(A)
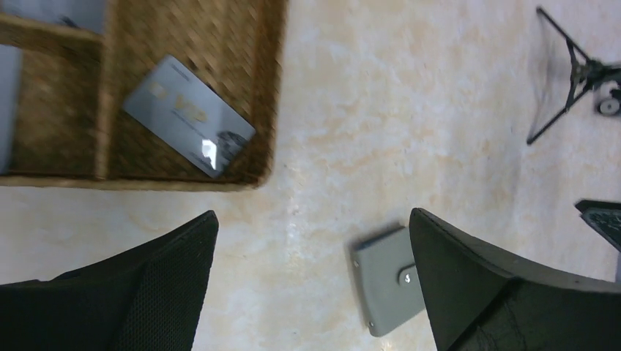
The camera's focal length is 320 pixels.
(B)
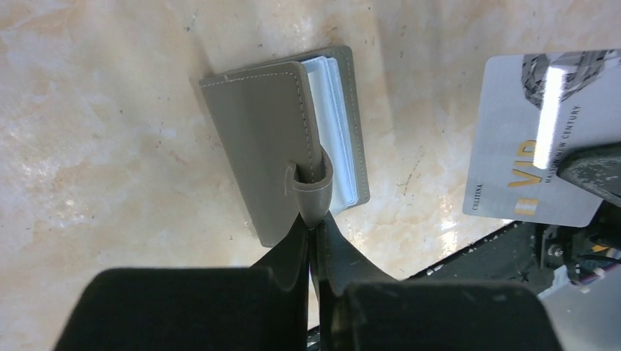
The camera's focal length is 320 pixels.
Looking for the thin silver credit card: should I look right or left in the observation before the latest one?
left

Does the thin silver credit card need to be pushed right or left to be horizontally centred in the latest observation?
left

